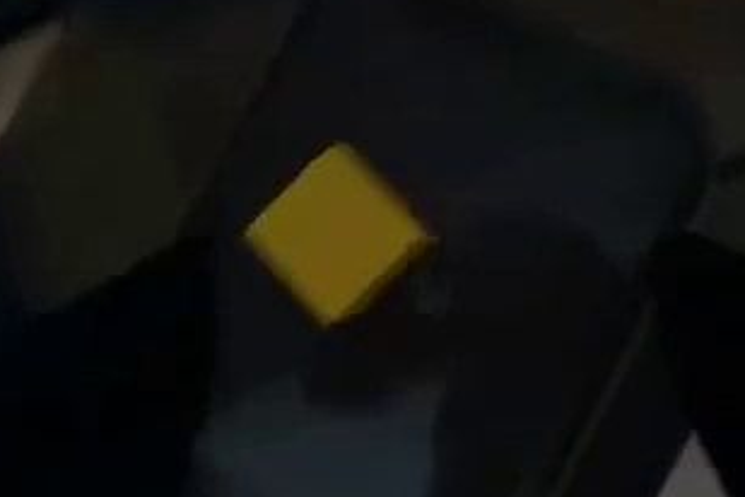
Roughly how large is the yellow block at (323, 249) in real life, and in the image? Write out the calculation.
Real size ≈ 3.2 cm
Endpoints: (288, 285), (387, 186)
Apparent size = √((387 - 288)² + (285 - 186)²) = 140 px
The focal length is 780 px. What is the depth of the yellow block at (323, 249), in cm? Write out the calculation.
Distance from the camera = focal length × real size / apparent size = 780 × 3.2 / 140 = 17.8 cm
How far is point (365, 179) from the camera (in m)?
0.18
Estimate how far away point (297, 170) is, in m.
0.22
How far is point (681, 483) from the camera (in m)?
0.19
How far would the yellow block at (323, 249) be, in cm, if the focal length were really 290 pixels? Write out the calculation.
Distance from the camera = focal length × real size / apparent size = 290 × 3.2 / 140 = 6.6 cm
